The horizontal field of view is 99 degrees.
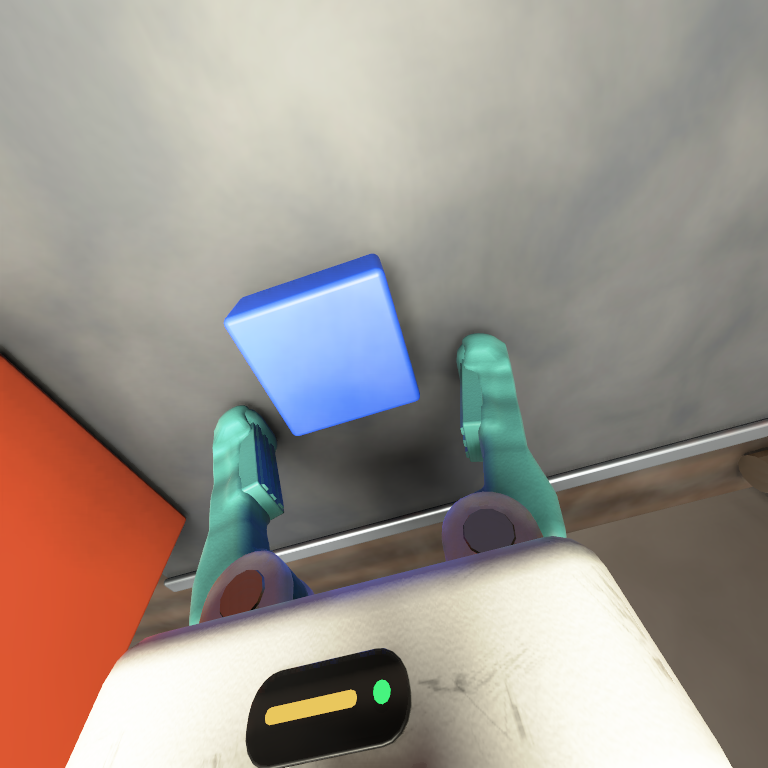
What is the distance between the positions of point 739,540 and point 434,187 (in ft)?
8.56

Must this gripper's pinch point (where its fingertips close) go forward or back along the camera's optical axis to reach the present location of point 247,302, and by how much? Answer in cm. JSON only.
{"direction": "back", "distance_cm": 3.2}

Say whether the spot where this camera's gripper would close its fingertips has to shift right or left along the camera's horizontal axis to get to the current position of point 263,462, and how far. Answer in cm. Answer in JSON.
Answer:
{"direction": "left", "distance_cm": 2.8}

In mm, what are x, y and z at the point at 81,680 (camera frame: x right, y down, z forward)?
(-87, 85, 94)

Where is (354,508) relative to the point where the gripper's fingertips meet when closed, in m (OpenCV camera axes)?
(-0.006, 0.058, 0.039)

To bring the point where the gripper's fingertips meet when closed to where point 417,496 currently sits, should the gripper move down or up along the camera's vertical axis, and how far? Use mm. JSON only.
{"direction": "down", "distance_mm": 52}

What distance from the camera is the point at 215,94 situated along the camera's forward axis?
7.3cm

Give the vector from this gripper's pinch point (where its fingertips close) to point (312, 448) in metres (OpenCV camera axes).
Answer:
(-0.021, 0.024, 0.014)

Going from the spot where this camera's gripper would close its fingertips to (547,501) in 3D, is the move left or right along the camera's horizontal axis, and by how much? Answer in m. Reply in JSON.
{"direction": "right", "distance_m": 0.041}

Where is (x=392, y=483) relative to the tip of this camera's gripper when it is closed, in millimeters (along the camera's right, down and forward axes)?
(13, 44, 31)

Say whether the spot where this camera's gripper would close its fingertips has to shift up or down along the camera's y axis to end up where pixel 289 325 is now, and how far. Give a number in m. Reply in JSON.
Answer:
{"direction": "up", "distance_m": 0.019}

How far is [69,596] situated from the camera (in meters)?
0.10

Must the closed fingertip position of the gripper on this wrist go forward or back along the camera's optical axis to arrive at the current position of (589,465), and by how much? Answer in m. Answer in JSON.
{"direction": "forward", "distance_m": 0.037}

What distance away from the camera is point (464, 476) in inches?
6.14

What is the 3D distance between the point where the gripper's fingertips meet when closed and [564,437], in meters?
0.10

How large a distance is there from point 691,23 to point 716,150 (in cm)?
3.1

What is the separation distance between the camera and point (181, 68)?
71mm

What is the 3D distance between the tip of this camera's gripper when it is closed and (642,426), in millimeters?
130

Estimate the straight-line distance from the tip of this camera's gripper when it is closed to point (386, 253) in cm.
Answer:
5.0

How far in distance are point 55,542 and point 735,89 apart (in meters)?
0.22
